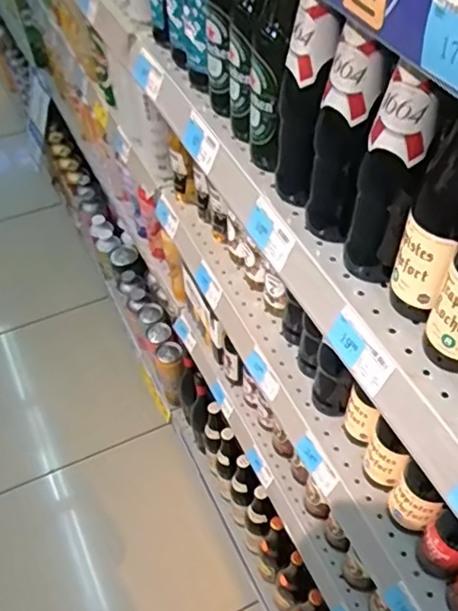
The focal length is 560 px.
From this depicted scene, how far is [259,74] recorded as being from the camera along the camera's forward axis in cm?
60.3

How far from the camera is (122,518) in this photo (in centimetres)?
163.0

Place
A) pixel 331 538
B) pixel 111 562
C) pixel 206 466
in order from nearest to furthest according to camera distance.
pixel 331 538
pixel 206 466
pixel 111 562

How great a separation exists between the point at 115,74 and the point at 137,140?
0.151 meters

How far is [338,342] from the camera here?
520 millimetres

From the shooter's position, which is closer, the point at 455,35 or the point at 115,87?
the point at 455,35

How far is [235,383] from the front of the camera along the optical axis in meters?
1.111

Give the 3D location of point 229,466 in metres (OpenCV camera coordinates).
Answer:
(0.001, 0.356, 1.176)

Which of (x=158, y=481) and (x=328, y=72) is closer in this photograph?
(x=328, y=72)

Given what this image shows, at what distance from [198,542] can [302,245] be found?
1.281 meters

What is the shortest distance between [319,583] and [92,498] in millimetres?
982

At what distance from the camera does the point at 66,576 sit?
1.605 metres

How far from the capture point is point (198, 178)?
0.961 m

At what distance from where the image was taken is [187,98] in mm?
788

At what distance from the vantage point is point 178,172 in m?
1.016

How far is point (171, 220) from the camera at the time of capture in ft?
3.523

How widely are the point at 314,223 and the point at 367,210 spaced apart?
0.265 ft

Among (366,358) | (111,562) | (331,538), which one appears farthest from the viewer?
(111,562)

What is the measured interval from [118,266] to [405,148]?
1.378 metres

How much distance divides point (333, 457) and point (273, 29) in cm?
46.6

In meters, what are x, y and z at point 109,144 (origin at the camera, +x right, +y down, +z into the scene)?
(-0.284, -0.372, 1.480)

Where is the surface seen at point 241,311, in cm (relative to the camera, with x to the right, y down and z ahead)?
(2.2, 1.4, 87.8)

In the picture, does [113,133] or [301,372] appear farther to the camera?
[113,133]
